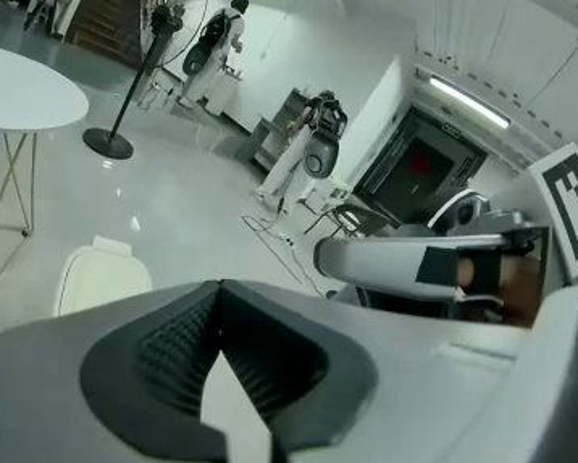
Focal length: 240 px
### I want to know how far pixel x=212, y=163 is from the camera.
2.54 meters

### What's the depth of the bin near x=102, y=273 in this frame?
0.45 meters

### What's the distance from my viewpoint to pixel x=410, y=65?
3.24 meters

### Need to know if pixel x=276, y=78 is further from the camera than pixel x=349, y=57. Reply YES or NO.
YES

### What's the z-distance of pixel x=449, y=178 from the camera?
6.46 meters

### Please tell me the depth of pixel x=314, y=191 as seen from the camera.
3.54 meters

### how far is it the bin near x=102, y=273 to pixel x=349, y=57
3.61 meters

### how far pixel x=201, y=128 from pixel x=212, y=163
0.44 meters

